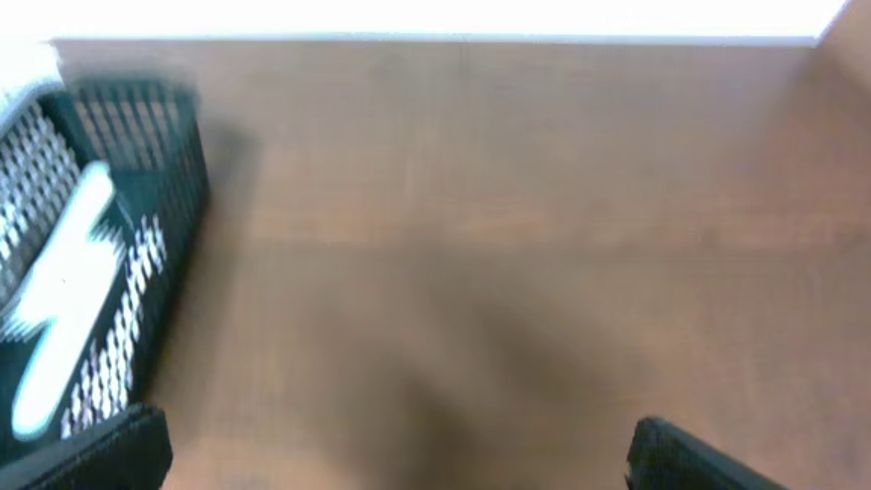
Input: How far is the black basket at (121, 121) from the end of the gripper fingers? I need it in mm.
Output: 396 mm
